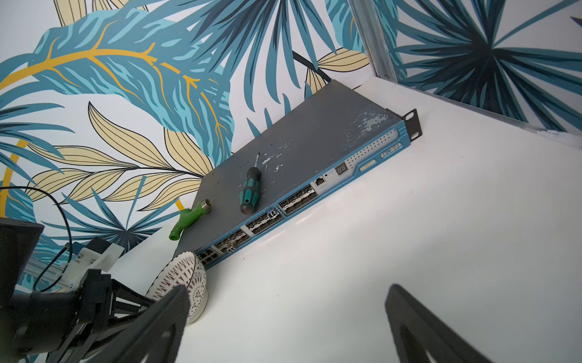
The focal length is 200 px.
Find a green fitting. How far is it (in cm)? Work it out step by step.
Position in the image: (188, 214)
Edge pixels: (169, 234), (208, 199)
Size in pixels = √((208 - 169)² + (234 - 199)²) = 52 px
Actual size ≈ 10.9 cm
Distance = focal length · actual size / size in pixels = 200 · 10.9 / 52 = 41.9 cm
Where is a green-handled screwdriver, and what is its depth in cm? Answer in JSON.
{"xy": [249, 194], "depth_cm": 32.2}
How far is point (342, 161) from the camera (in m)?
0.293
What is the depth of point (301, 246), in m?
0.287
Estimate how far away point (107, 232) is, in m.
0.670
